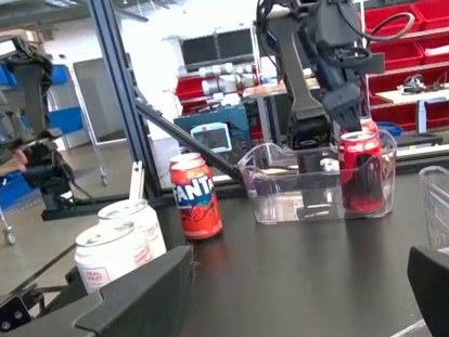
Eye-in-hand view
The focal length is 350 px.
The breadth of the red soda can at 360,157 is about 6.1 centimetres.
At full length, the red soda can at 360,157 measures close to 12.5 centimetres.
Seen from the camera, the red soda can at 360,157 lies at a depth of 53.6 centimetres.
